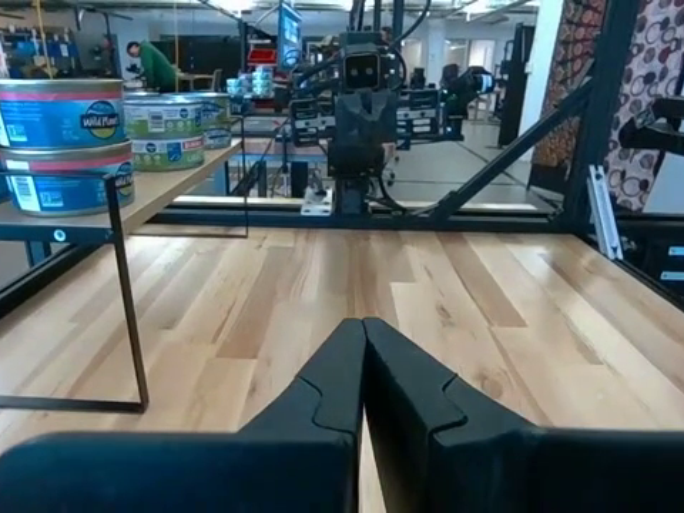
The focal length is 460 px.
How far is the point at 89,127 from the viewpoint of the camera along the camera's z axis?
293mm

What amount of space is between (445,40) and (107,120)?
3644mm

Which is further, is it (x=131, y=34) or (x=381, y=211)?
(x=131, y=34)

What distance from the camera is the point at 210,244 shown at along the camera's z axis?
0.65 m

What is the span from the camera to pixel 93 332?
43.6 cm

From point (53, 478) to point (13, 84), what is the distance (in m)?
0.33

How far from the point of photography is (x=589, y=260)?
2.145 ft

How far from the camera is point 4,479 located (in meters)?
0.03

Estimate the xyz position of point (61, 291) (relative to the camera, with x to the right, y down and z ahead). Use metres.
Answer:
(-0.319, 0.040, 0.510)

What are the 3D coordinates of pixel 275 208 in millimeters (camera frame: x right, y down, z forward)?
(-113, -81, 784)

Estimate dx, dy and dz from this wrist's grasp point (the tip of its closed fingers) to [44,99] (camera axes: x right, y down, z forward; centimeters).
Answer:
(-19.0, -11.8, 16.8)

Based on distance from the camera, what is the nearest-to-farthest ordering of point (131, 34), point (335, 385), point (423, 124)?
point (335, 385) < point (423, 124) < point (131, 34)

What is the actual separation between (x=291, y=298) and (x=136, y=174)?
0.21 metres

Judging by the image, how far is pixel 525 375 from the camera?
39.8cm

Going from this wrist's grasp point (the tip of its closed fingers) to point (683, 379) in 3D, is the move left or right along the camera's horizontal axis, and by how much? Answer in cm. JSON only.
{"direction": "right", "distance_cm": 28.5}

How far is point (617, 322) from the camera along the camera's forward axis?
0.49 m

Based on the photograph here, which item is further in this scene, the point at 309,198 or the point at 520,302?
the point at 309,198

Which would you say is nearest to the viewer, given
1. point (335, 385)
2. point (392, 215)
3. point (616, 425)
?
point (335, 385)

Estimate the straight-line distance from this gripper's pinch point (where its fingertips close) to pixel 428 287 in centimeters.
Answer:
45.2

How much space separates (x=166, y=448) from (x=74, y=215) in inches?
12.60

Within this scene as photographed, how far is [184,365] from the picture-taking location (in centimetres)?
39.3

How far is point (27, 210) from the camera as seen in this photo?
30.3cm

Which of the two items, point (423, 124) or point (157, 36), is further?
point (157, 36)

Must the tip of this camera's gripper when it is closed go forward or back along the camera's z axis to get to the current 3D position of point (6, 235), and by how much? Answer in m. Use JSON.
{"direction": "forward", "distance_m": 0.178}

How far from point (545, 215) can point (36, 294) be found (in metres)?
0.76

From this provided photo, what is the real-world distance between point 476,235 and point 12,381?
24.37 inches

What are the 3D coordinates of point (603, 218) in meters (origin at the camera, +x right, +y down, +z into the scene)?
(0.393, -0.057, 0.706)
